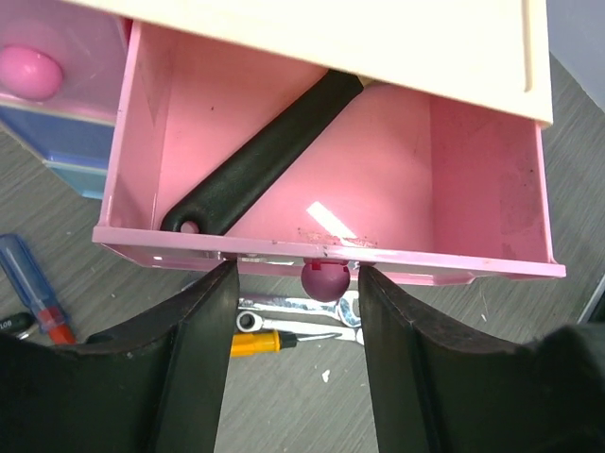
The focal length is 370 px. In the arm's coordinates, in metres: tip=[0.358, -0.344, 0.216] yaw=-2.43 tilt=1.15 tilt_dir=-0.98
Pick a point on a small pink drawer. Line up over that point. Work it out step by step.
Small pink drawer: at (421, 184)
Going straight down, the gripper lands at: (297, 270)
Error right in the image ~ 0.073 m
Error up in the image ~ 0.053 m
Image right, in the arm's axes = (cos(yaw), sin(yaw)) = (cos(-2.43), sin(-2.43)) = (-0.757, -0.653)
Image up, in the arm's axes = (-sin(yaw), cos(yaw)) = (0.653, -0.757)
Move = error right * image right + error up * image up = 0.073 * (-0.757, -0.653) + 0.053 * (0.653, -0.757) = (-0.021, -0.088) m
Goal = tip + move = (0.358, -0.344) + (-0.021, -0.088) = (0.337, -0.432) m
Length of the move = sqrt((-0.021)**2 + (-0.088)**2) = 0.090 m
Lined up to begin with (within 0.02 m)? 0.090 >= 0.02, so no
